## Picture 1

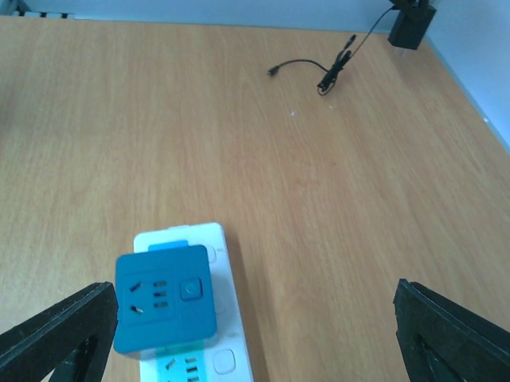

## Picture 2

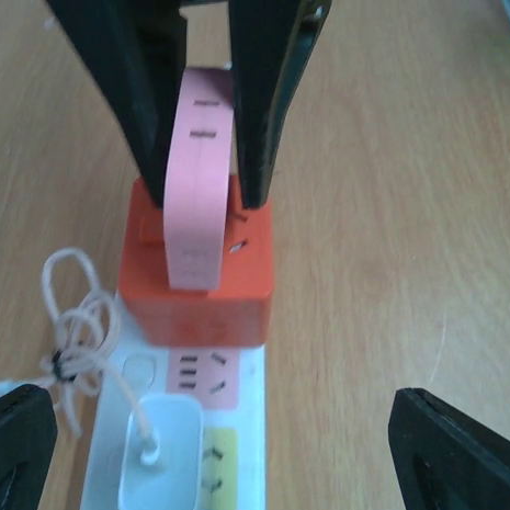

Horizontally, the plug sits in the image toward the left.
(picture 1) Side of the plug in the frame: left.
